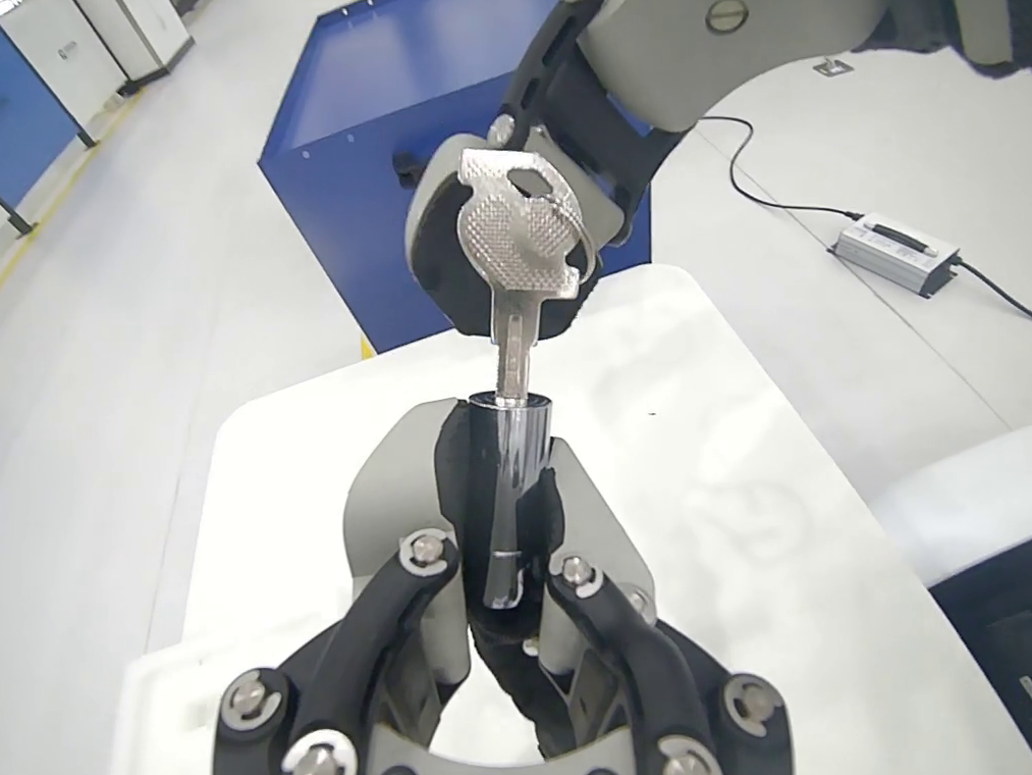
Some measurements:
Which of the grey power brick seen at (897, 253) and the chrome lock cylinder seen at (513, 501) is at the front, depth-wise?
The chrome lock cylinder.
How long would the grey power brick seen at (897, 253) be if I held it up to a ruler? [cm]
around 28 centimetres
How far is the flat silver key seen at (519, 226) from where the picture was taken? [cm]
It's about 10 centimetres away.
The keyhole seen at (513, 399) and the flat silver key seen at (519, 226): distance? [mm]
I get 37 millimetres.
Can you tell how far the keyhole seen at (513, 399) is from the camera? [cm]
Roughly 11 centimetres from the viewpoint.
